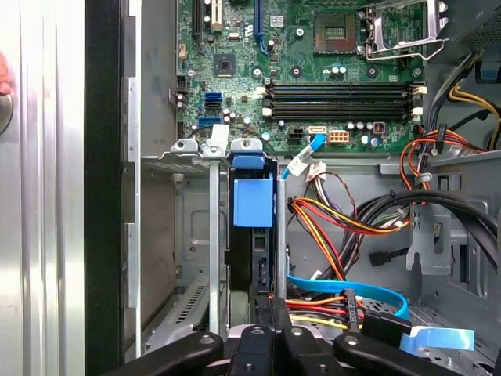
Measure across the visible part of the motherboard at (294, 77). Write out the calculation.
True span: about 24.4 cm
Opposite edges: (177, 77), (423, 77)
Apparent span = 423 - 177 = 246 px
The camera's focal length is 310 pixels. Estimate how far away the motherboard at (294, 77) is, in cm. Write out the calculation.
Depth = focal length * true span / apparent span = 310 * 24.4 / 246 = 30.7 cm
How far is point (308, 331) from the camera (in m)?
0.113
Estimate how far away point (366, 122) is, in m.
0.304
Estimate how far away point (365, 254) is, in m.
0.323
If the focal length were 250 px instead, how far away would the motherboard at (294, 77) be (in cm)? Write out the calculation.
Depth = focal length * true span / apparent span = 250 * 24.4 / 246 = 24.8 cm
